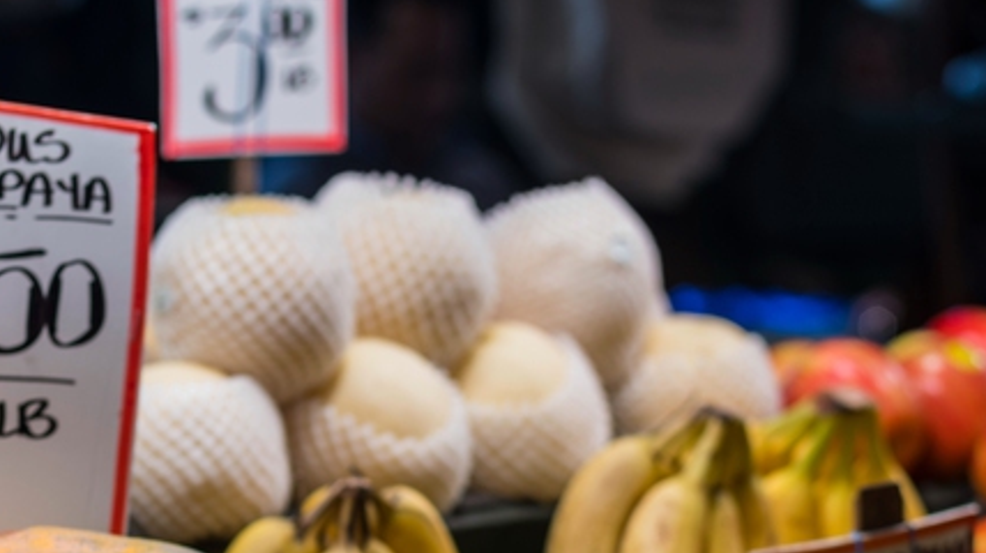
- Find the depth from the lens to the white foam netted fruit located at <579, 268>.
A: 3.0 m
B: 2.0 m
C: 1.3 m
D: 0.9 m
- B
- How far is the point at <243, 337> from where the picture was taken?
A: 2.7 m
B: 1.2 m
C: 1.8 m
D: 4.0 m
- C
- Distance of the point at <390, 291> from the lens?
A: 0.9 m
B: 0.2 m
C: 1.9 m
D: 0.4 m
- C
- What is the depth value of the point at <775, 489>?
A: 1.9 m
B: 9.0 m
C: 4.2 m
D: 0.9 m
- A
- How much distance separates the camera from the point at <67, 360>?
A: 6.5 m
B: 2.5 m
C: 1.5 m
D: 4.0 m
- C
